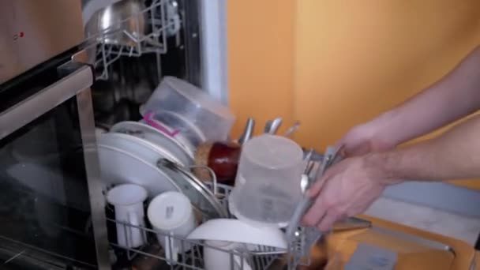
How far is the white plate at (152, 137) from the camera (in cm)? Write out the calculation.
Opposite edges: (111, 126), (193, 162)
Actual size ≈ 17.3 cm
Apparent size = √((193 − 111)² + (162 − 126)²) = 90 px
Focal length ≈ 650 px
Distance from the camera = focal length × actual size ÷ apparent size = 650 × 17.3 ÷ 90 = 124.9 cm
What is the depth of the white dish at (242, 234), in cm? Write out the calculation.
Opposite edges: (189, 234), (286, 244)
Actual size ≈ 15.9 cm
Apparent size = √((286 − 189)² + (244 − 234)²) = 98 px
Distance from the camera = focal length × actual size ÷ apparent size = 650 × 15.9 ÷ 98 = 105.5 cm
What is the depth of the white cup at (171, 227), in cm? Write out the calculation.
Opposite edges: (161, 193), (187, 250)
Actual size ≈ 11.0 cm
Apparent size = √((187 − 161)² + (250 − 193)²) = 63 px
Distance from the camera = focal length × actual size ÷ apparent size = 650 × 11.0 ÷ 63 = 113.5 cm
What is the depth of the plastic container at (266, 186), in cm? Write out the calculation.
Opposite edges: (277, 135), (260, 222)
Actual size ≈ 15.2 cm
Apparent size = √((277 − 260)² + (222 − 135)²) = 89 px
Distance from the camera = focal length × actual size ÷ apparent size = 650 × 15.2 ÷ 89 = 111.0 cm
